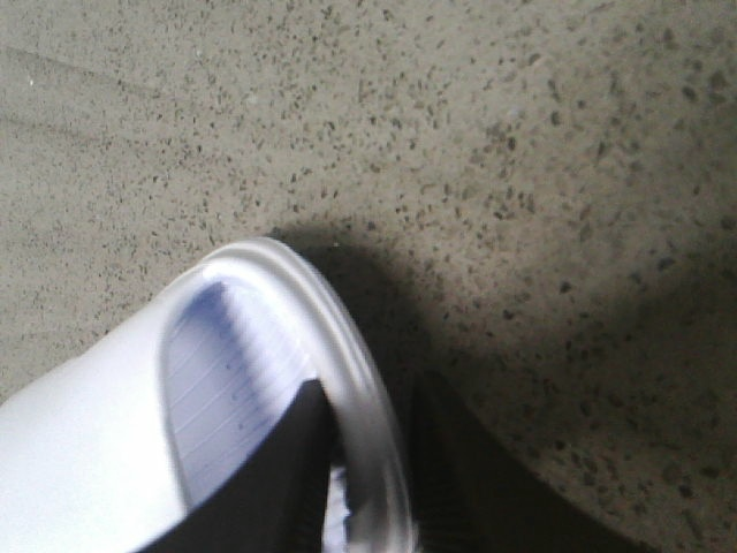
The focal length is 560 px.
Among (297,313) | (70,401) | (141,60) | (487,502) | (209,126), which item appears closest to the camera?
(487,502)

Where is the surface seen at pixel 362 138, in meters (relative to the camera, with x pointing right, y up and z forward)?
(-0.003, 0.035, 0.156)

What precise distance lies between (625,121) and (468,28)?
0.152 feet

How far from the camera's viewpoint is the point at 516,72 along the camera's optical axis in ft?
0.416

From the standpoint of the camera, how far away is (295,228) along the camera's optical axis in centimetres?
17.1

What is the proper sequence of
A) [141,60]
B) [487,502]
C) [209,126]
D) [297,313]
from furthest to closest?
[141,60]
[209,126]
[297,313]
[487,502]

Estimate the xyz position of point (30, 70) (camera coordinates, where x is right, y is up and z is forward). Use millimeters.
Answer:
(-194, 110, 322)

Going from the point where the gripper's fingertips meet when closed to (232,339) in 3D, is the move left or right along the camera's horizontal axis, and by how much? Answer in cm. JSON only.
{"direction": "left", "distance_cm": 3.8}

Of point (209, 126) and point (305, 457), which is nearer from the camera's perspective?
point (305, 457)

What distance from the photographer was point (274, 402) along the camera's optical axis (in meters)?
0.142

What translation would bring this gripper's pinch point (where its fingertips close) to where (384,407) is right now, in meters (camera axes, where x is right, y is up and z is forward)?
(0.002, 0.002, 0.000)

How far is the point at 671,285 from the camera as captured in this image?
0.342 feet

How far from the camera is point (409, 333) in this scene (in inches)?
5.58

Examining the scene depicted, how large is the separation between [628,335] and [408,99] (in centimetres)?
7.9

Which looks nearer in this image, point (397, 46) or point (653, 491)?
point (653, 491)

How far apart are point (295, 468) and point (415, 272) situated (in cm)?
7.0

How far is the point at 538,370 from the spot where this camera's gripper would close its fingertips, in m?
0.036

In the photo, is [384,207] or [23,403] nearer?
[384,207]

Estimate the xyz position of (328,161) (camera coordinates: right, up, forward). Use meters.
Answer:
(-0.013, 0.030, 0.164)

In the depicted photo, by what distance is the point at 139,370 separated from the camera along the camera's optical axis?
0.146 meters

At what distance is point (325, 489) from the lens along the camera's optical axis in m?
0.101

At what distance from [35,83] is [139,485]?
10.69 inches

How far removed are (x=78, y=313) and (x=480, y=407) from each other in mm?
212

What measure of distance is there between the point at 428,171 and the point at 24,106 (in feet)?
0.949

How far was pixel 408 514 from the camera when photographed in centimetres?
11.5

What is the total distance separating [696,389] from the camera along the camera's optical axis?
0.101m

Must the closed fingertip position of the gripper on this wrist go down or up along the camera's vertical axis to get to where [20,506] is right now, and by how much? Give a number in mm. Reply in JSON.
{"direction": "down", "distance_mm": 37}
